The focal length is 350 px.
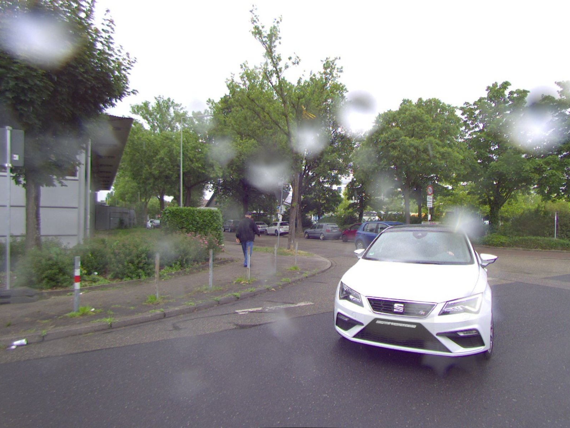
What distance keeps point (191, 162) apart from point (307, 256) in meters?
18.1

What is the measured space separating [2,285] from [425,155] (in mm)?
17392

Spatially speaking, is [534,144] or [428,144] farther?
[534,144]

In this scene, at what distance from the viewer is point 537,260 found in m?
12.9

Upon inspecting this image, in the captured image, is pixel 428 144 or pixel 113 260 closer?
pixel 113 260

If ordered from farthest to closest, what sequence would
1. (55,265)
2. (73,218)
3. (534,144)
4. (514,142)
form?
(534,144) → (514,142) → (73,218) → (55,265)

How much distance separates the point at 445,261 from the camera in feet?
14.3

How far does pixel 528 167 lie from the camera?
19.3 m

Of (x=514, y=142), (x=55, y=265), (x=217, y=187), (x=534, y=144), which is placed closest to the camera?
(x=55, y=265)

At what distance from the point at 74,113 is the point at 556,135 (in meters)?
25.3

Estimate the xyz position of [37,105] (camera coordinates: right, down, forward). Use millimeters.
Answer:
(-5428, -2294, 8035)

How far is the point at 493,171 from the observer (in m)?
19.7

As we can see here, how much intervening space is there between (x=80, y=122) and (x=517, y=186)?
27.9m

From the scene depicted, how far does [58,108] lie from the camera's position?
8.09 metres

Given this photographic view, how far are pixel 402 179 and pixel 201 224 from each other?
14578mm

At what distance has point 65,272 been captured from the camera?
765 centimetres

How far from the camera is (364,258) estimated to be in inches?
194

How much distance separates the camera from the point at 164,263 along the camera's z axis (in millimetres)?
9775

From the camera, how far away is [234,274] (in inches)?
344

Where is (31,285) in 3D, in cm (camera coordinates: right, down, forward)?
(-501, 135, 719)

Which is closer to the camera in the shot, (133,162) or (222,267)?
(222,267)

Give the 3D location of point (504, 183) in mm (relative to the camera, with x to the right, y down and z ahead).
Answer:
(12909, -1740, 19974)

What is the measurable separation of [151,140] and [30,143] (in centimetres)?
2306
